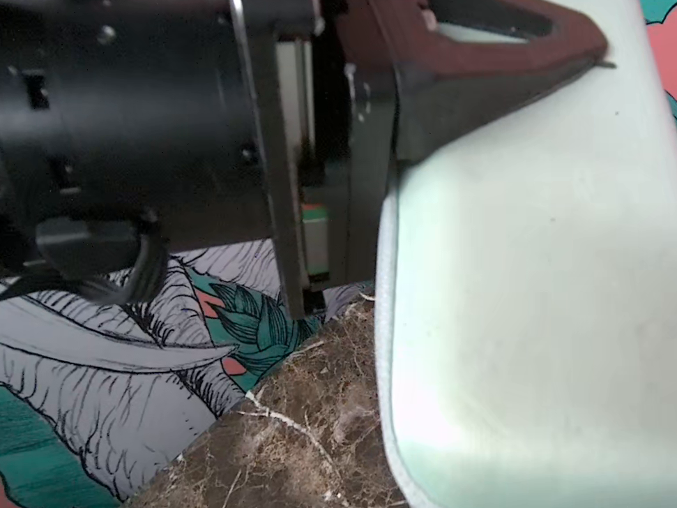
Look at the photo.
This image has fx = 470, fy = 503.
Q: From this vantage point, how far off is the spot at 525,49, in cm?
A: ~11.6 cm.
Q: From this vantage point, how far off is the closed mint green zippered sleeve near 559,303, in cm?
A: ~8.9 cm.
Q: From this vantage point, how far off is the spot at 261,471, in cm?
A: ~42.0 cm.
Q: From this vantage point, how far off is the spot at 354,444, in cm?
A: ~39.0 cm.
